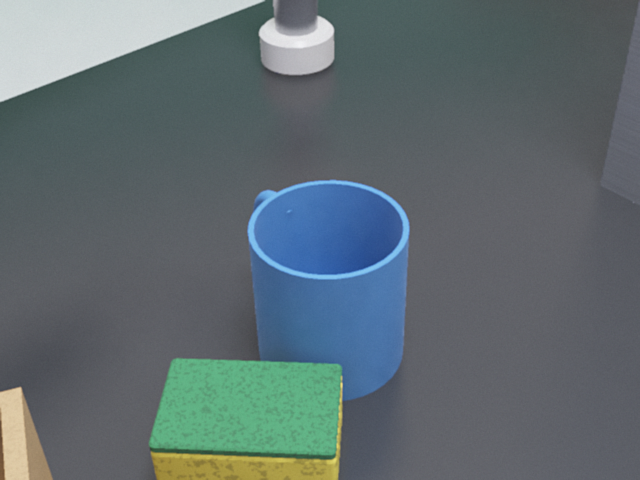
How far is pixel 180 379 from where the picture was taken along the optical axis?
0.47 meters

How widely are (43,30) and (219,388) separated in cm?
225.1

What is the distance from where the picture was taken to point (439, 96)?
78.0cm

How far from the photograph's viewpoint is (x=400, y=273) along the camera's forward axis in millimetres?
475

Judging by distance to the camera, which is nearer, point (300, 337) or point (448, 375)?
point (300, 337)

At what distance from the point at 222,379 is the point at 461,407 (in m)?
0.14

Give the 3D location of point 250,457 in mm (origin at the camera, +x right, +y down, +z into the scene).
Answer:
(-35, 109, 439)

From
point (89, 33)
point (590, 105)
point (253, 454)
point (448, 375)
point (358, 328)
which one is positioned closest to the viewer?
point (253, 454)

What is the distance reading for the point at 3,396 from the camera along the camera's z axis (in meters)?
0.41

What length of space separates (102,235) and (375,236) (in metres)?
0.22

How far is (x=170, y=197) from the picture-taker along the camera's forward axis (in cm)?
66.8

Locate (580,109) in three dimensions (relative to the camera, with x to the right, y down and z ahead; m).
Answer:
(0.225, -0.113, 0.756)

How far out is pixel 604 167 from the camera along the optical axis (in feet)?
2.15

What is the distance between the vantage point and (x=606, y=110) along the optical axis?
0.75 metres

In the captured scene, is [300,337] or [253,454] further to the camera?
[300,337]

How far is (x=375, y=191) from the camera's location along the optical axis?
1.660 feet

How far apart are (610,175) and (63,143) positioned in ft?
1.44
